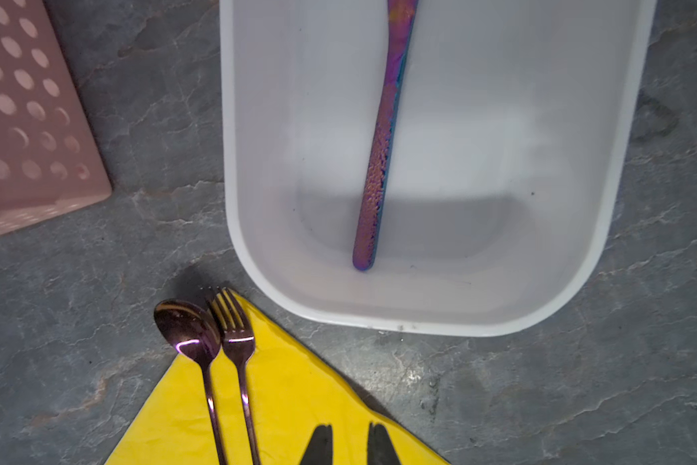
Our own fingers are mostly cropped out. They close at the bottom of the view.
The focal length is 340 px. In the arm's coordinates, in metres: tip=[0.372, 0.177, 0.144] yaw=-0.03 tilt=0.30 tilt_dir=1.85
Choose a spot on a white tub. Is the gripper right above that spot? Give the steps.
White tub: pixel (382, 321)
Going straight down, the gripper lands at: (363, 296)
Error right in the picture ≈ 0.012 m
Error up in the picture ≈ 0.009 m, after correcting for the viewing angle (in raw pixels, the point is below the landing spot)
Picture right, in the arm's axes = (cos(yaw), sin(yaw)) = (cos(-0.03), sin(-0.03)) = (1.000, -0.030)
Picture up, in the arm's axes = (-sin(yaw), cos(yaw)) = (0.030, 1.000)
Move = error right × picture right + error up × picture up = 0.012 × (1.000, -0.030) + 0.009 × (0.030, 1.000) = (0.012, 0.009) m
Goal = tip + move = (0.372, 0.177) + (0.012, 0.009) = (0.384, 0.186) m
Distance to move = √(0.012² + 0.009²) = 0.015 m
Lined up (within 0.02 m)? 0.015 < 0.02, so yes
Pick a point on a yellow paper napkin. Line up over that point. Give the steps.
Yellow paper napkin: pixel (305, 405)
Going straight down, the gripper lands at: (363, 296)
Error right in the picture ≈ -0.041 m
Error up in the picture ≈ -0.076 m
Picture right, in the arm's axes = (cos(yaw), sin(yaw)) = (cos(-0.03), sin(-0.03)) = (1.000, -0.030)
Picture up, in the arm's axes = (-sin(yaw), cos(yaw)) = (0.030, 1.000)
Move = error right × picture right + error up × picture up = -0.041 × (1.000, -0.030) + (-0.076) × (0.030, 1.000) = (-0.043, -0.075) m
Goal = tip + move = (0.372, 0.177) + (-0.043, -0.075) = (0.329, 0.102) m
Distance to move = √((-0.043)² + (-0.075)²) = 0.086 m
Already lined up (within 0.02 m)? 0.086 ≥ 0.02, so no
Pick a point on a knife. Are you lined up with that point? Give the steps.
Knife: pixel (385, 134)
Going straight down, the gripper lands at: (363, 296)
Error right in the picture ≈ 0.013 m
Error up in the picture ≈ 0.094 m
Picture right, in the arm's axes = (cos(yaw), sin(yaw)) = (cos(-0.03), sin(-0.03)) = (1.000, -0.030)
Picture up, in the arm's axes = (-sin(yaw), cos(yaw)) = (0.030, 1.000)
Move = error right × picture right + error up × picture up = 0.013 × (1.000, -0.030) + 0.094 × (0.030, 1.000) = (0.016, 0.094) m
Goal = tip + move = (0.372, 0.177) + (0.016, 0.094) = (0.388, 0.271) m
Distance to move = √(0.016² + 0.094²) = 0.095 m
Lined up (within 0.02 m)? 0.095 ≥ 0.02, so no
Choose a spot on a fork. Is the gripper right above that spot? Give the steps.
Fork: pixel (231, 321)
Going straight down, the gripper lands at: (363, 296)
Error right in the picture ≈ -0.088 m
Error up in the picture ≈ -0.017 m
Picture right, in the arm's axes = (cos(yaw), sin(yaw)) = (cos(-0.03), sin(-0.03)) = (1.000, -0.030)
Picture up, in the arm's axes = (-sin(yaw), cos(yaw)) = (0.030, 1.000)
Move = error right × picture right + error up × picture up = -0.088 × (1.000, -0.030) + (-0.017) × (0.030, 1.000) = (-0.089, -0.014) m
Goal = tip + move = (0.372, 0.177) + (-0.089, -0.014) = (0.283, 0.163) m
Distance to move = √((-0.089)² + (-0.014)²) = 0.090 m
Lined up (within 0.02 m)? 0.090 ≥ 0.02, so no
